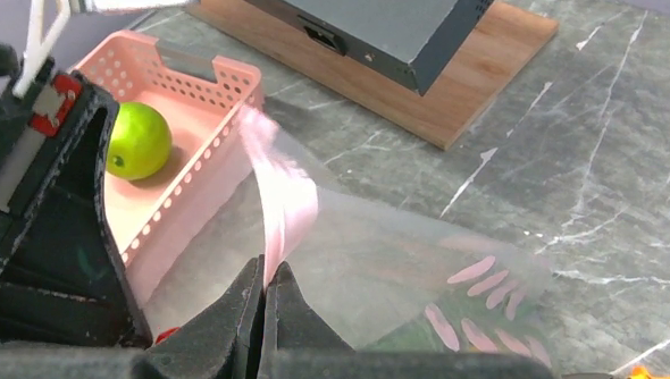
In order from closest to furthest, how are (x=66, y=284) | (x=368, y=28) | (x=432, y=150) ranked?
(x=66, y=284) → (x=368, y=28) → (x=432, y=150)

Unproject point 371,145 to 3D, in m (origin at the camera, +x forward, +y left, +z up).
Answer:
(0.523, -0.037, 0.045)

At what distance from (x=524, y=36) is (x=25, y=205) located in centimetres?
56.4

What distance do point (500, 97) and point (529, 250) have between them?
0.185 m

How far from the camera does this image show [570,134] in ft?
1.678

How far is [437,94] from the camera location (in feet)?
1.787

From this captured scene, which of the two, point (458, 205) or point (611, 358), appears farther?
point (458, 205)

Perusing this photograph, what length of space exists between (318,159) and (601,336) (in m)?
0.291

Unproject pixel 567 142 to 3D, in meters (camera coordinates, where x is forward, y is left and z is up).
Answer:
(0.506, -0.225, 0.046)

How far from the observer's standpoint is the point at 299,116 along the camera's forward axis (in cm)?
55.6

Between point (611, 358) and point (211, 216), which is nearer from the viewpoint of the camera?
point (611, 358)

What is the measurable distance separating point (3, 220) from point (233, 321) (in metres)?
0.110

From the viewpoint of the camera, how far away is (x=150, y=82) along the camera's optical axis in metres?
0.581

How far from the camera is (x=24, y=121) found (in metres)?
0.144

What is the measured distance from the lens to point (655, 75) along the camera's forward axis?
54.7cm

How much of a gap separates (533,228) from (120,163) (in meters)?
0.392

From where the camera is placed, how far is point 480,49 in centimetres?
58.0

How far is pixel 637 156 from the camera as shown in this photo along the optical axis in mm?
491

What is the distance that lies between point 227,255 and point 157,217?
8.6cm

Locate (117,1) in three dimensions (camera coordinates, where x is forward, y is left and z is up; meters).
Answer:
(0.153, 0.070, 0.060)

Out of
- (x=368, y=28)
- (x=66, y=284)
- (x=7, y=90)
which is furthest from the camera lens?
(x=368, y=28)

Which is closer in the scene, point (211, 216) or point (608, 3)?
point (211, 216)

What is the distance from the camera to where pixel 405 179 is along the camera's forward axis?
495mm
